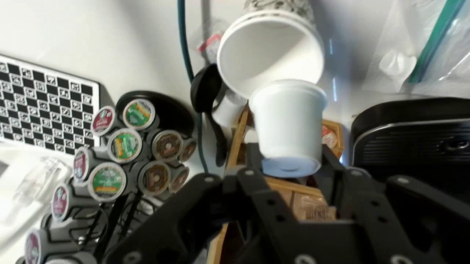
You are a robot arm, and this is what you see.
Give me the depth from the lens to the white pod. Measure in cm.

15.3

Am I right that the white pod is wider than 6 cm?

no

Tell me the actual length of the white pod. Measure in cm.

5.9

